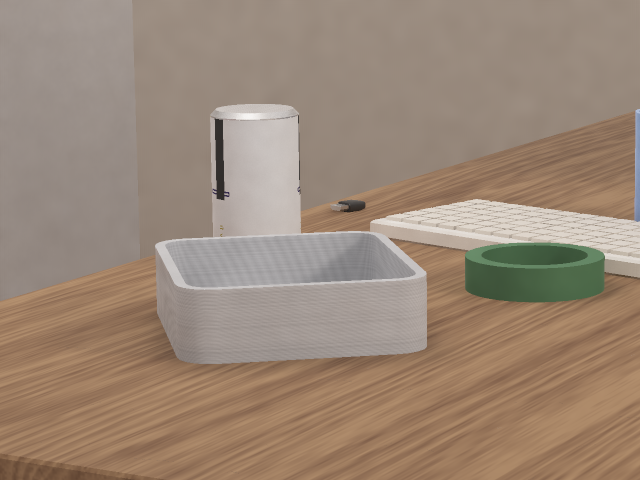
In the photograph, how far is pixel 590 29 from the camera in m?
5.431

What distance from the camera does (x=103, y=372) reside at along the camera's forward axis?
134.0 cm

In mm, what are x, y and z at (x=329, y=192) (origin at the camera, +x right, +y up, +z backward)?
(23, 115, -5313)

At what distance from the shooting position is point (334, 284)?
136.0cm

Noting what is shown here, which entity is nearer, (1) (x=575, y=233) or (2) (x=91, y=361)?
(2) (x=91, y=361)

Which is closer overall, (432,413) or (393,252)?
(432,413)

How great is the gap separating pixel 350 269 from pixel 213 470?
1.410 feet

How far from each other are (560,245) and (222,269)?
0.255 metres

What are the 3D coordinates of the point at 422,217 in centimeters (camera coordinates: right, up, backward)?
(8.3, 1.8, -176.8)

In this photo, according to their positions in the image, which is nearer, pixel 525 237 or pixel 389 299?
pixel 389 299

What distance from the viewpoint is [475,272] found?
1.544 metres

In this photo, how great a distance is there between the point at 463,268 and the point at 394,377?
34.0cm

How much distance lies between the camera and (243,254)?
1.525 metres

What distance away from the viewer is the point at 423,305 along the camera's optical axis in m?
1.382

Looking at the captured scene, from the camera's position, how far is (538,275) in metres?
1.518

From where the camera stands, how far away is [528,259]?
1.605m

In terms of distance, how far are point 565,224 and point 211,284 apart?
0.339 m

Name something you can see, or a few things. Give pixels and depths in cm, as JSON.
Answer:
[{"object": "plug", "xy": [349, 206], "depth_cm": 189.5}, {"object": "tray", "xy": [289, 307], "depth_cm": 135.8}]
